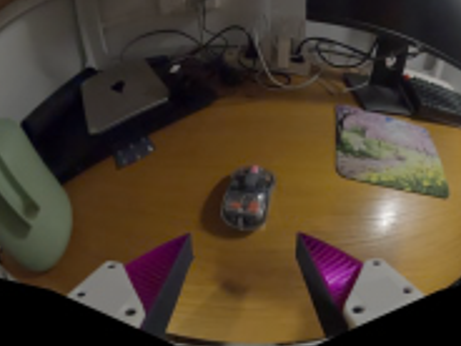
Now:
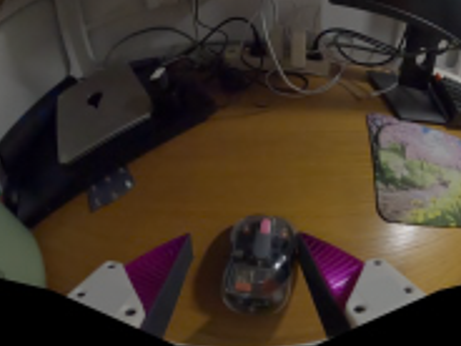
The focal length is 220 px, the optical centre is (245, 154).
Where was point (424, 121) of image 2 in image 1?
[389, 113]
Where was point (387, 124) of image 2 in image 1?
[352, 112]
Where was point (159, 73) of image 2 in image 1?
[176, 68]
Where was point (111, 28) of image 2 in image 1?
[126, 28]
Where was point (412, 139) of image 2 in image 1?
[373, 124]
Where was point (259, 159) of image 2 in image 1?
[249, 132]
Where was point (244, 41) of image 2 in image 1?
[240, 45]
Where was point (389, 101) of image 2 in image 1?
[358, 96]
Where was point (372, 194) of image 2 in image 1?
[332, 159]
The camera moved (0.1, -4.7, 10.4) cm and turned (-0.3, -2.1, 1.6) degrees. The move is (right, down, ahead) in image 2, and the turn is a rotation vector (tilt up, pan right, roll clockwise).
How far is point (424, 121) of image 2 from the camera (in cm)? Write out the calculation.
Match in image 1: (389, 113)
Lens distortion: too large to triangulate
Depth by eye ≈ 32.3 cm
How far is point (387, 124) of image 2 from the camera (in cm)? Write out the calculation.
Match in image 1: (352, 112)
Lens distortion: too large to triangulate
Depth by eye ≈ 32.0 cm
